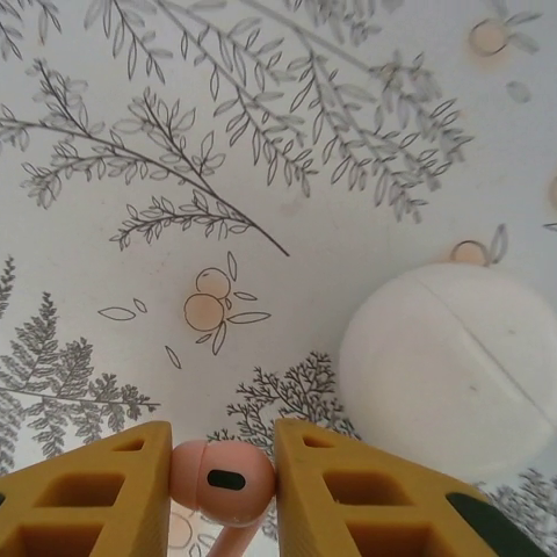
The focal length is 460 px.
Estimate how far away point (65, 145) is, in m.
0.113
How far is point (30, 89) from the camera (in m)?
0.113
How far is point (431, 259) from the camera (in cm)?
11.3
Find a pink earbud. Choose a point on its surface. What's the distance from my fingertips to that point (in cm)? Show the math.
Where the fingertips would meet: at (223, 444), depth ≈ 9.4 cm
Pink earbud: at (225, 478), depth ≈ 8.3 cm
Ahead = object depth - fingertip depth = 8.3 - 9.4 = -1.1 cm
Right of the fingertips ≈ 0.0 cm
Down from the fingertips ≈ 0.3 cm
Distance = sqrt(ahead^2 + right^2 + down^2) = sqrt((-1.1)^2 + 0.0^2 + 0.3^2) = 1.1 cm
